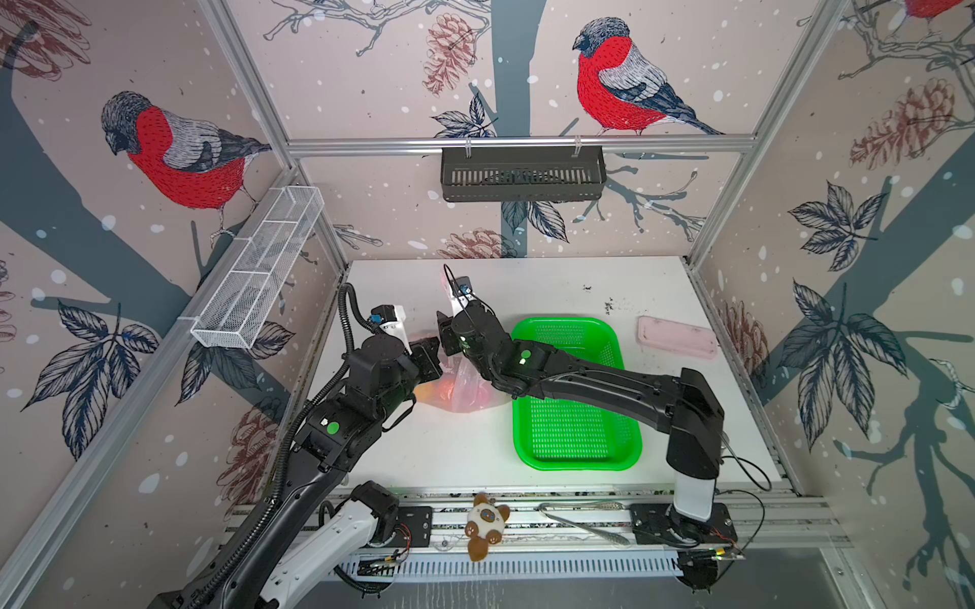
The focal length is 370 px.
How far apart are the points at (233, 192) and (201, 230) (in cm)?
13.8
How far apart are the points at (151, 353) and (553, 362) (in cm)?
64.7
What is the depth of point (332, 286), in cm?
125.6
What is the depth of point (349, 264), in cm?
127.9
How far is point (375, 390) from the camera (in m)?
0.497
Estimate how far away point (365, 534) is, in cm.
61.3
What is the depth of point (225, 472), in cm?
75.5
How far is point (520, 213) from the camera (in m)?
1.173
